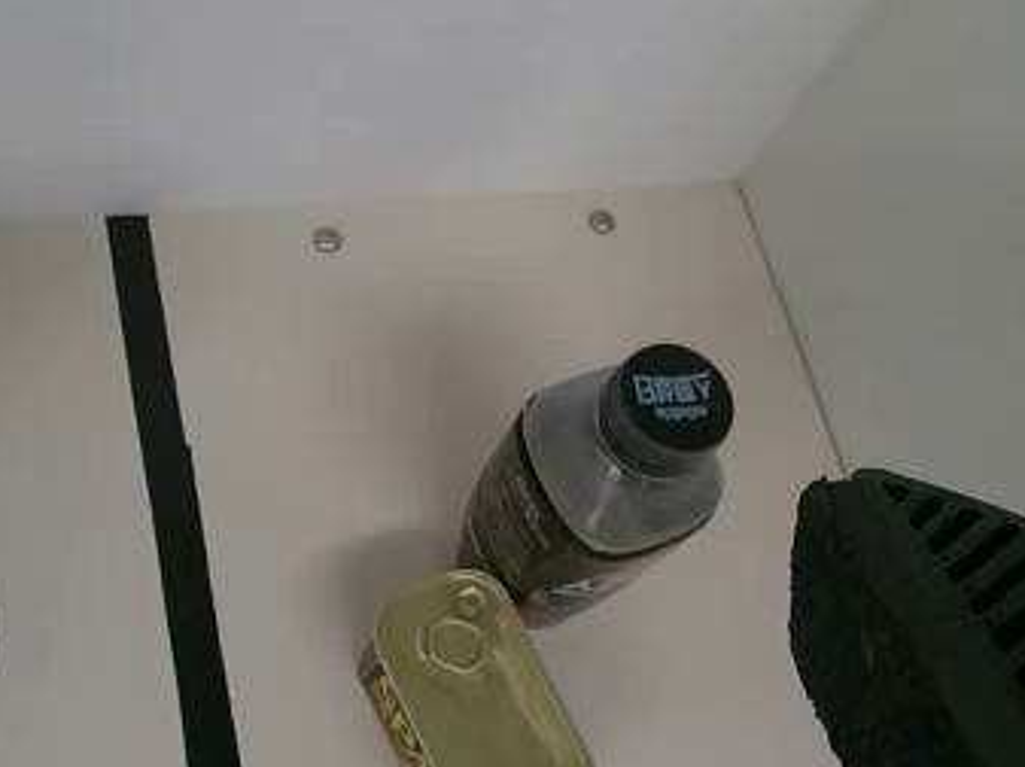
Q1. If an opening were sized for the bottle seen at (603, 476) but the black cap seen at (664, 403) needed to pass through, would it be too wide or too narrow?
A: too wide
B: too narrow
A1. A

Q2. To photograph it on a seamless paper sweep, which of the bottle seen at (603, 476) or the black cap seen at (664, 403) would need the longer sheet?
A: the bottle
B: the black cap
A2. A

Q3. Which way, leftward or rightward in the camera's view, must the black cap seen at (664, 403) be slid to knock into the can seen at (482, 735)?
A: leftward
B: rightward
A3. A

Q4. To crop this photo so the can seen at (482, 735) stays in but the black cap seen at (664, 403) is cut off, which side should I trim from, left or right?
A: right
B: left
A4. A

